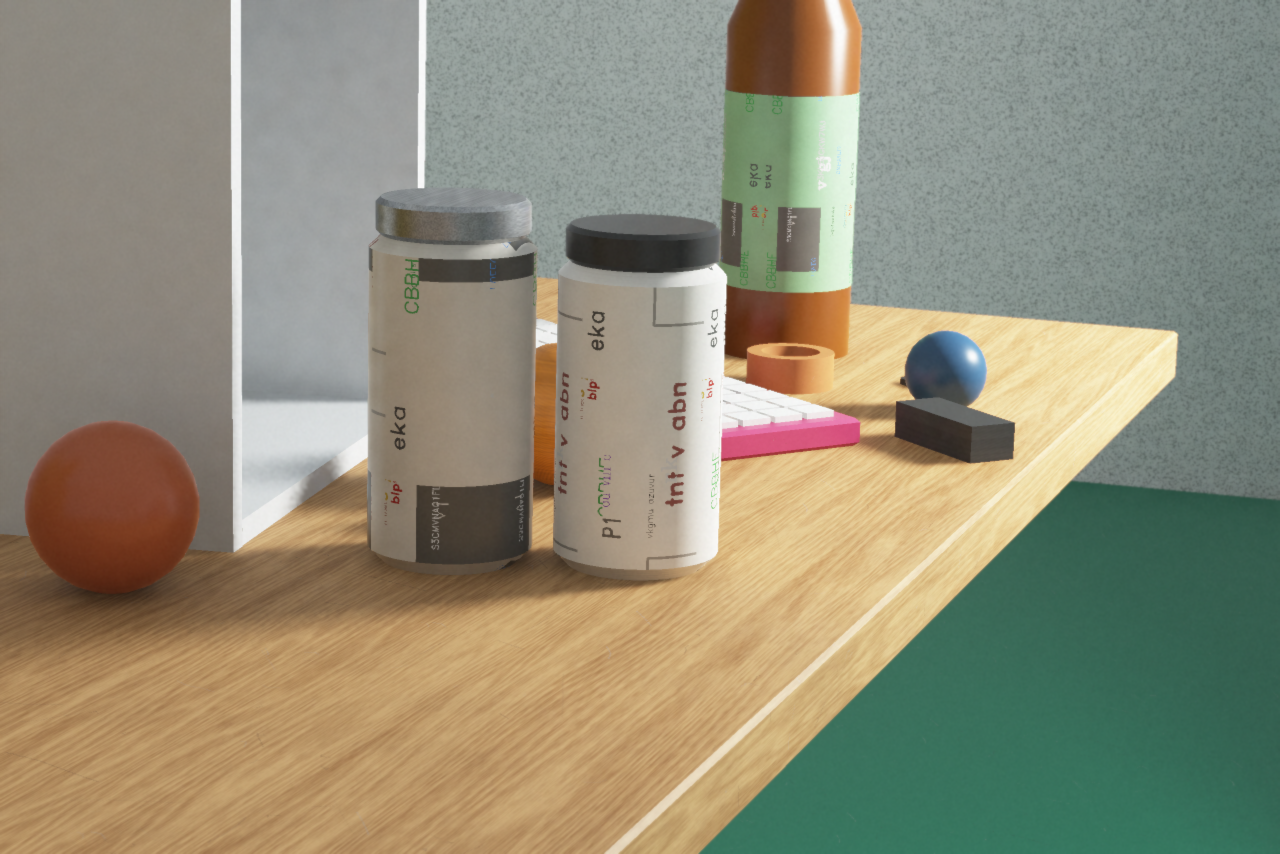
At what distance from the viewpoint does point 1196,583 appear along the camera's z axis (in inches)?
155.48

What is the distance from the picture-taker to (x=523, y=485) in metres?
1.146

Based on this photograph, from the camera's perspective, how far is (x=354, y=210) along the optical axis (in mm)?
1404

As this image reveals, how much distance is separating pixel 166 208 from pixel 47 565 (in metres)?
0.154

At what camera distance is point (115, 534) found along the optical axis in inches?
42.00

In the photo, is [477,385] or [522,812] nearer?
[522,812]

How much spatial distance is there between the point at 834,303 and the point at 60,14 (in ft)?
1.948

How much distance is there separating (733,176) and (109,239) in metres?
0.530

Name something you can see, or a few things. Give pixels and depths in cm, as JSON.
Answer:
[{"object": "ball", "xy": [111, 507], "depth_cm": 106.5}]

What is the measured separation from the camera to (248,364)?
1.432m

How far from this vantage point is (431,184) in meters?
4.783

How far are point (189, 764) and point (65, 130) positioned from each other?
33.9 centimetres

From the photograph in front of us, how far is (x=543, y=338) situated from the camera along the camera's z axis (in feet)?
5.137

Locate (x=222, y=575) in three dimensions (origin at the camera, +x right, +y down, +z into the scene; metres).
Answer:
(-0.166, 0.059, 1.131)

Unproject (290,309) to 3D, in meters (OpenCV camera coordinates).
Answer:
(-0.175, -0.059, 1.422)

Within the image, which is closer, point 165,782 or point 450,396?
point 165,782

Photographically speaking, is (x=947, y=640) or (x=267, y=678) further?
(x=947, y=640)

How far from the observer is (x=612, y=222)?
1140 millimetres
